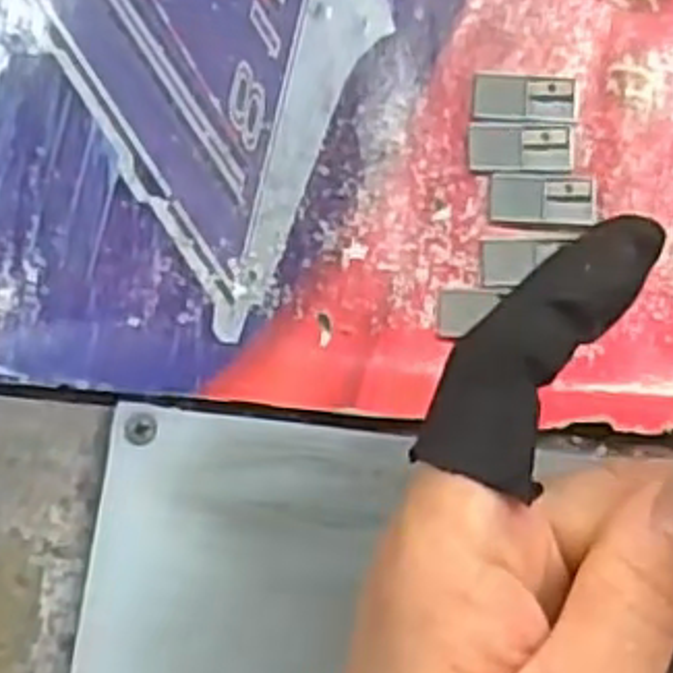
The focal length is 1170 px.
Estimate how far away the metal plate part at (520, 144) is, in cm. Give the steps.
Edge pixels: (466, 147), (574, 147)
Actual size ~ 2.9 cm
Size in the image = 574 - 466 = 108 px
Depth = focal length * actual size / size in the image = 1170 * 2.9 / 108 = 31.4 cm
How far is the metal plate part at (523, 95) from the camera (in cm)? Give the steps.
Edge pixels: (471, 97), (576, 99)
Actual size ~ 2.8 cm
Size in the image = sqrt((576 - 471)**2 + (99 - 97)**2) = 105 px
Depth = focal length * actual size / size in the image = 1170 * 2.8 / 105 = 31.2 cm
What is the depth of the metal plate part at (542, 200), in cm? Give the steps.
Edge pixels: (487, 199), (596, 202)
Actual size ~ 2.9 cm
Size in the image = sqrt((596 - 487)**2 + (202 - 199)**2) = 109 px
Depth = focal length * actual size / size in the image = 1170 * 2.9 / 109 = 31.1 cm
